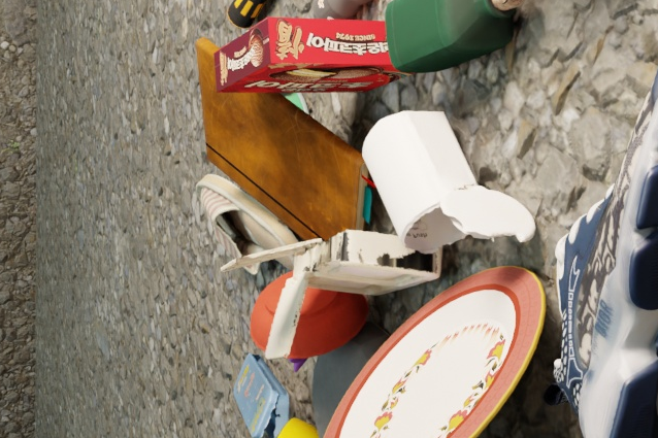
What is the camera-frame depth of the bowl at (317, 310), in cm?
94.2
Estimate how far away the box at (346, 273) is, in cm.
83.3
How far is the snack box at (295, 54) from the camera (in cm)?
83.1
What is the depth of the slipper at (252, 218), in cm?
114.2
